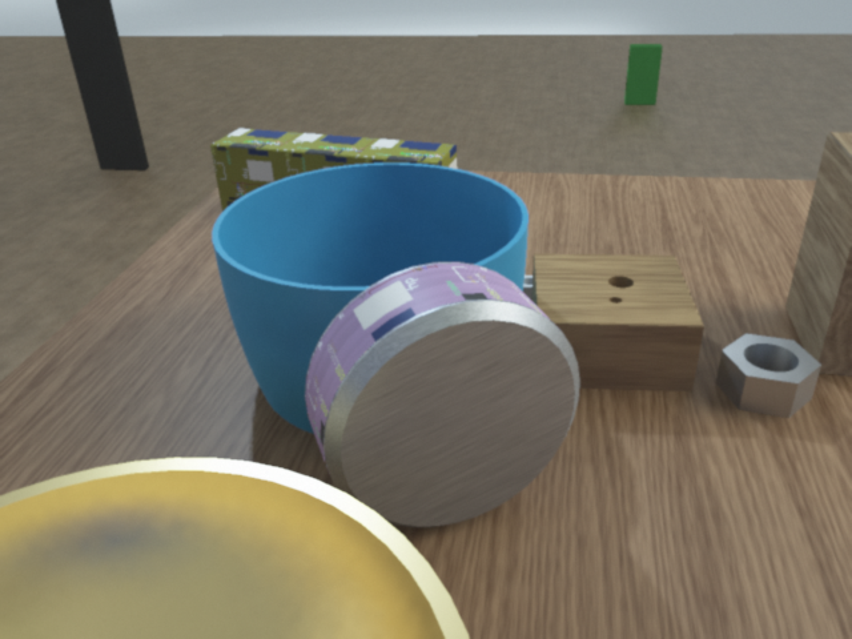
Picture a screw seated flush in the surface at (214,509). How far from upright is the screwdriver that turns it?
Around 66 degrees

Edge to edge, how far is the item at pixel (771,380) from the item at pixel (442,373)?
Around 3.4 inches

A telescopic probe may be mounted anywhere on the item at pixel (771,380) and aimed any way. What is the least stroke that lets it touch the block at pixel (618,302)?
Around 0.4 inches

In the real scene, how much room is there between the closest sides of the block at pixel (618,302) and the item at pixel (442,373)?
Around 1.4 inches

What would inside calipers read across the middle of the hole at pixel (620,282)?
Around 0.4 inches

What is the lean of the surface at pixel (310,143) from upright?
Around 90 degrees

